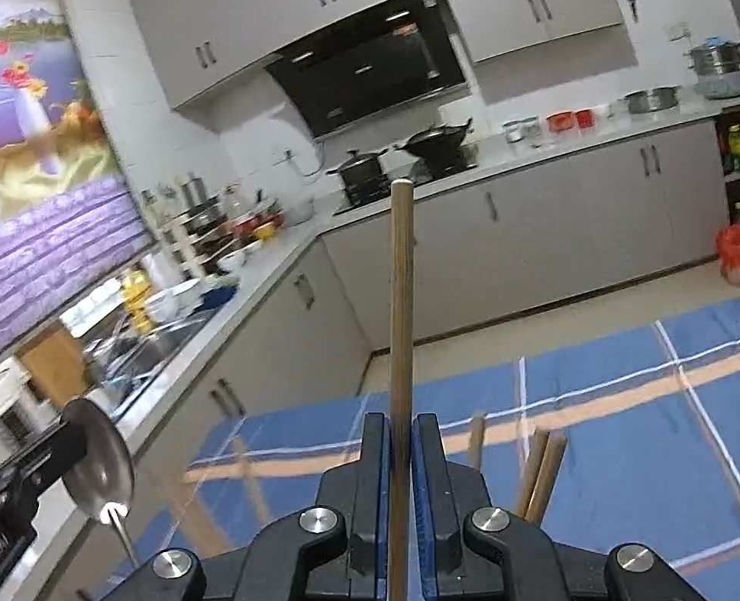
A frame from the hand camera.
farther target (the spot at (155,461), the spot at (62,147))	The spot at (62,147).
Euclidean distance the spot at (62,147) to the spot at (654,30)	2.90 m.
the spot at (696,295) camera range	1.71 m.
the spot at (672,75) distance from viewpoint	1.97 m.
straight-line distance the spot at (42,100) to the spot at (184,345)	1.17 m.
the spot at (42,100) range from camera	1.38 m.
range the spot at (696,295) to the spot at (155,461)	2.12 m.
camera range to the spot at (184,345)	1.33 m.
